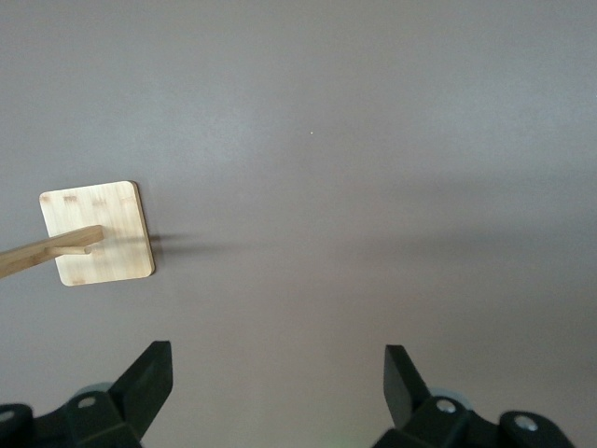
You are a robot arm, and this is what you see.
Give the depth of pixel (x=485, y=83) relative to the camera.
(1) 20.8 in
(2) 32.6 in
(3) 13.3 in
1
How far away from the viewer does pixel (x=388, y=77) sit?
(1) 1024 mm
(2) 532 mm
2
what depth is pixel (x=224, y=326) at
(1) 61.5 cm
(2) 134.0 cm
1
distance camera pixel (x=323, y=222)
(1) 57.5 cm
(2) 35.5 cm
1
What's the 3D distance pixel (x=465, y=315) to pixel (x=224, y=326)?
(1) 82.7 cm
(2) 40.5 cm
2
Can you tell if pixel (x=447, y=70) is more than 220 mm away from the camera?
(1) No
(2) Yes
2
